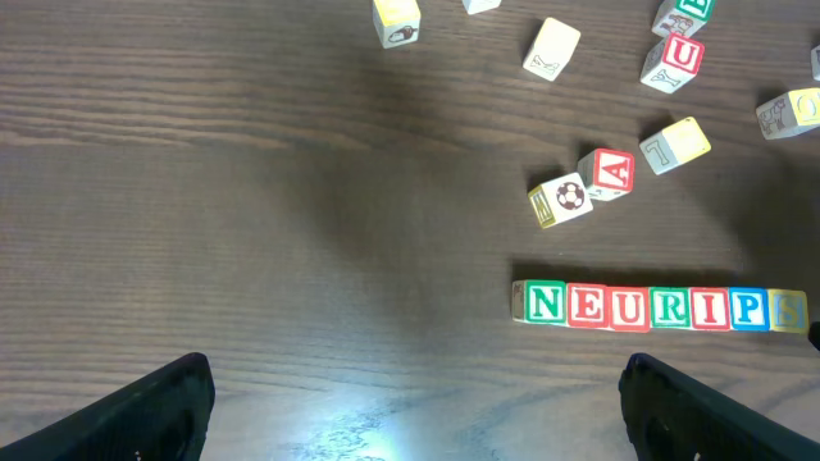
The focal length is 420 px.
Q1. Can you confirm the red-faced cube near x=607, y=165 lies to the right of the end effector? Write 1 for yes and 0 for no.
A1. 1

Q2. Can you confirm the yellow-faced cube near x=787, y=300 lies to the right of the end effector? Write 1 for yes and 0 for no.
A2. 1

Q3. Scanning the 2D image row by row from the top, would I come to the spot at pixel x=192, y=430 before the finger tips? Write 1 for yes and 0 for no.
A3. 0.

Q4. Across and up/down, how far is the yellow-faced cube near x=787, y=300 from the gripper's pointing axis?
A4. Right by 10.7 in, down by 4.1 in.

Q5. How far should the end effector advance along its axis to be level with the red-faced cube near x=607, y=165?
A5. 8.9 in.

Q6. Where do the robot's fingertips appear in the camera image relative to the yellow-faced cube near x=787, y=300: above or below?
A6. Below.

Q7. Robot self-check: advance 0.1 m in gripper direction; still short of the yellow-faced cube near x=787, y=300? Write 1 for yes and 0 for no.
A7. 1

